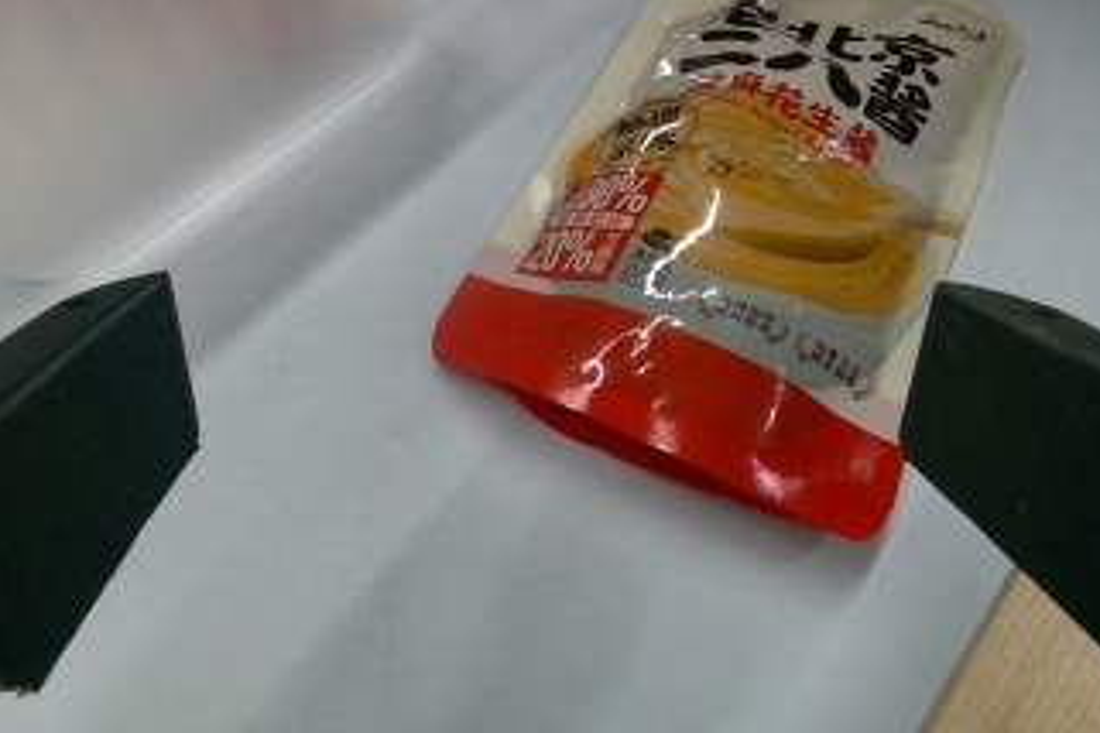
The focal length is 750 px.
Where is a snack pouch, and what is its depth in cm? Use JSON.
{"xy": [711, 262], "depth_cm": 14.2}
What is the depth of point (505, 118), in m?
0.198
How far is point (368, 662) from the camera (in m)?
0.131
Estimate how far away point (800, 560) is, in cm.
13.4
